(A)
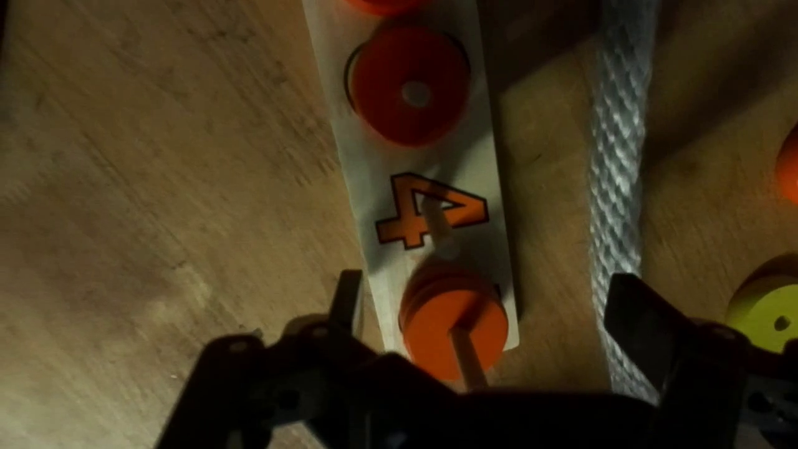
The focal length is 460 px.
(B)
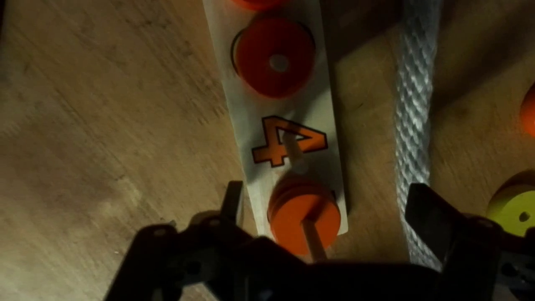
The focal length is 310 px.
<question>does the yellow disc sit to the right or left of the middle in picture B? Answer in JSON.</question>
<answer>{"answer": "right"}</answer>
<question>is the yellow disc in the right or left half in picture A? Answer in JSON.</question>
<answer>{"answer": "right"}</answer>
